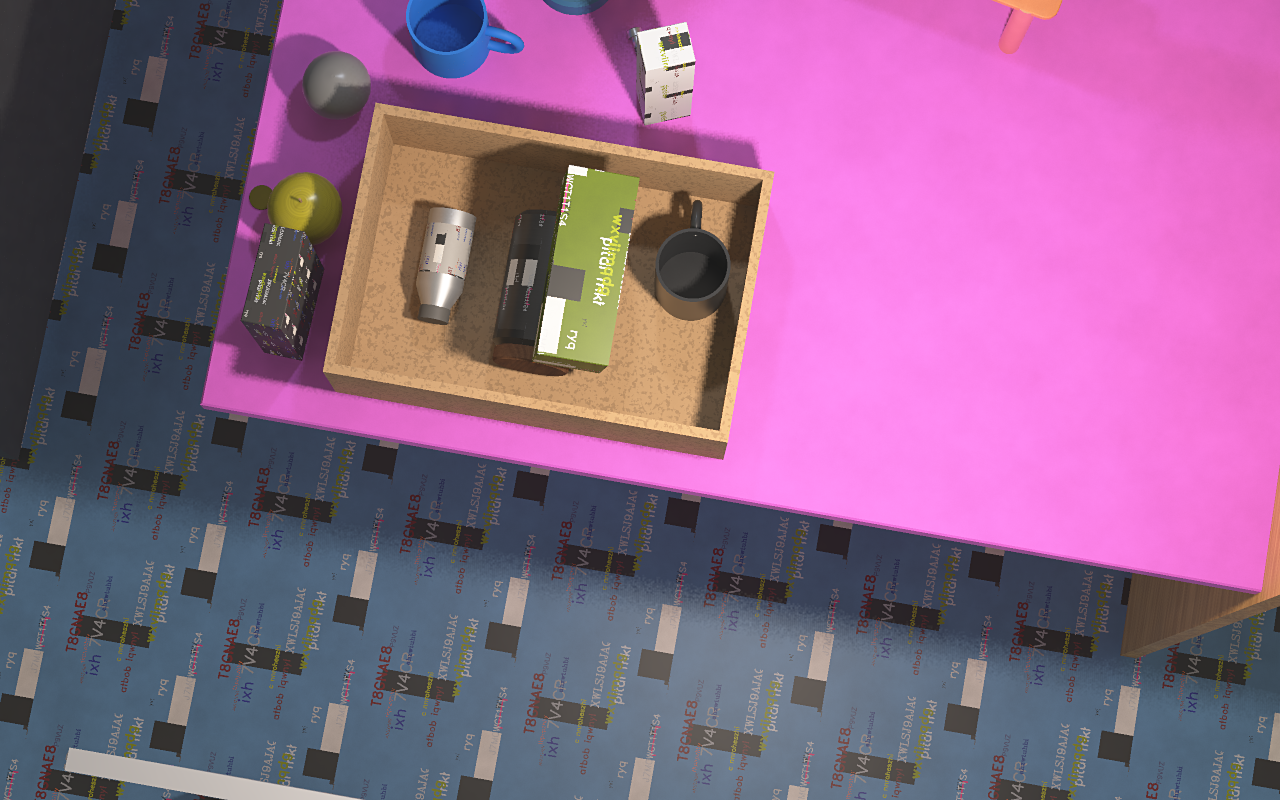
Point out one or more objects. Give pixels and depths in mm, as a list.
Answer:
- bottle (443, 262): 2717 mm
- mug (692, 271): 2759 mm

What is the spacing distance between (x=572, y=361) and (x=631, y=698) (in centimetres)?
97.4

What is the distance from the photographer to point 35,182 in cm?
336.4

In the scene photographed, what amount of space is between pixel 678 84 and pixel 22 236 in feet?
3.381

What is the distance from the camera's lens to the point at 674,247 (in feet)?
8.923

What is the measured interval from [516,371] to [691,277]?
193mm

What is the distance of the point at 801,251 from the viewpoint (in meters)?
2.770

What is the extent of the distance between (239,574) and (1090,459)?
3.969 feet

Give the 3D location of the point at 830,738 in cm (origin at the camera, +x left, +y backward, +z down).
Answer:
(-23.3, -347.3, 41.4)

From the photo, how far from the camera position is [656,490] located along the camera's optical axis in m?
3.519

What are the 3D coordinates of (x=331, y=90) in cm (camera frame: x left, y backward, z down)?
(29.6, -272.7, -29.7)

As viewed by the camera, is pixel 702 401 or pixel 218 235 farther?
pixel 218 235

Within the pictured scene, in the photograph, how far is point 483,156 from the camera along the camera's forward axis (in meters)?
2.766

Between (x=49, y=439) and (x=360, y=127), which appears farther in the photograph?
(x=49, y=439)

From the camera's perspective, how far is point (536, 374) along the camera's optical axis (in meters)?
2.747

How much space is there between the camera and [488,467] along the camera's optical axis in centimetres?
352.2

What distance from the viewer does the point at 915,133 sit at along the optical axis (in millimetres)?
2789
